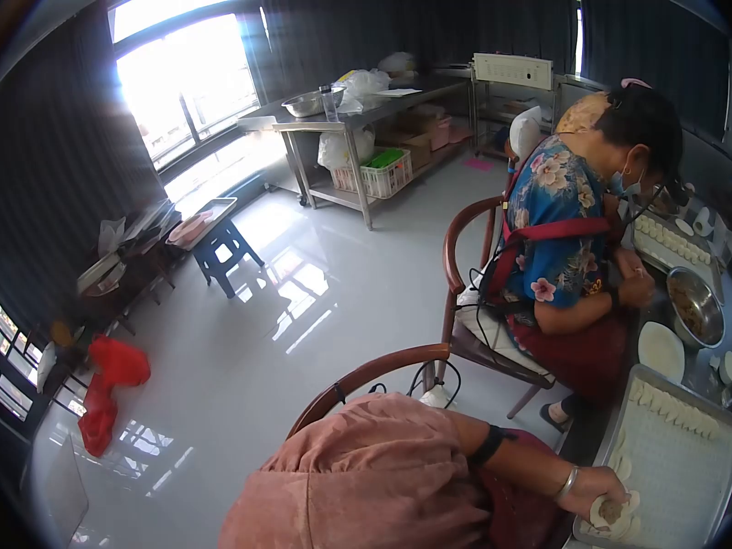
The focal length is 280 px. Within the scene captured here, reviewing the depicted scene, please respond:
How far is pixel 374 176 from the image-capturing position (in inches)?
66.93

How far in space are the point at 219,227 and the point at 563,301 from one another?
5.578ft

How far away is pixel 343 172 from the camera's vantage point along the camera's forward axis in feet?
6.010

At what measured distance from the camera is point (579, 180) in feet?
1.188

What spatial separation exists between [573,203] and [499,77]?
204.1 cm

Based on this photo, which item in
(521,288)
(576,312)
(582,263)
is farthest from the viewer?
(521,288)

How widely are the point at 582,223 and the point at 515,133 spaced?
780mm

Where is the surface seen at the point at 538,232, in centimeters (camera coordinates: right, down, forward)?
(30.8, -7.5, 43.2)

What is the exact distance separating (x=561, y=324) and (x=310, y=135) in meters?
1.827

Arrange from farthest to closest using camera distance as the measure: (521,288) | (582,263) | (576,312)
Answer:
(521,288) > (576,312) > (582,263)

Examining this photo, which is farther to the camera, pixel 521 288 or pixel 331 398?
pixel 521 288

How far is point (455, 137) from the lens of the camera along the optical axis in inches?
92.71

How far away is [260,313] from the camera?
6.031 feet

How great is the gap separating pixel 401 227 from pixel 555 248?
162.0cm

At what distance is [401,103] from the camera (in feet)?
6.806

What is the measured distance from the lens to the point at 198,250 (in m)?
1.637

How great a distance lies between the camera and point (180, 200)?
119.16 inches

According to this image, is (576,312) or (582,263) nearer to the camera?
(582,263)

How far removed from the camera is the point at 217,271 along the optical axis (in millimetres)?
1642

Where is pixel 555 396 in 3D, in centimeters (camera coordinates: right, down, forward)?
(84.6, 55.6, 97.5)

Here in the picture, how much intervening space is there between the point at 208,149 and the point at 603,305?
274.9cm

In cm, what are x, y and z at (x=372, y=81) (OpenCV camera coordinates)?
(3.6, -144.8, 176.2)
